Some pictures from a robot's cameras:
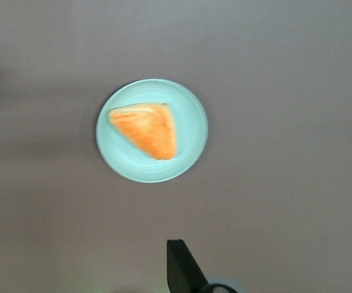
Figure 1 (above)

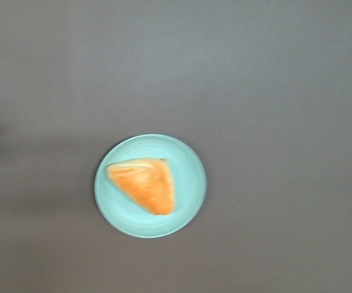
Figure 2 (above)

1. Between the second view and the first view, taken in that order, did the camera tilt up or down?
down
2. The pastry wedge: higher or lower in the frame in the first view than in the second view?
higher
